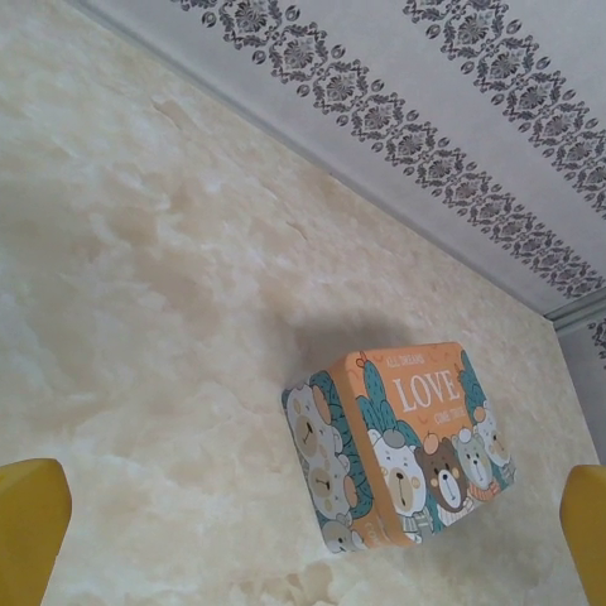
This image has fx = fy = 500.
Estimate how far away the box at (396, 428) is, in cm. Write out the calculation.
Actual size ≈ 12.7 cm
Edge pixels: (372, 350), (429, 535)
Size in pixels = √((429 − 372)² + (535 − 350)²) = 194 px
Depth = focal length × actual size ÷ size in pixels = 500 × 12.7 ÷ 194 = 32.7 cm
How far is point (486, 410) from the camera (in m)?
0.436
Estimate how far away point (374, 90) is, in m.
0.550
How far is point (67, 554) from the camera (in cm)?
24.3
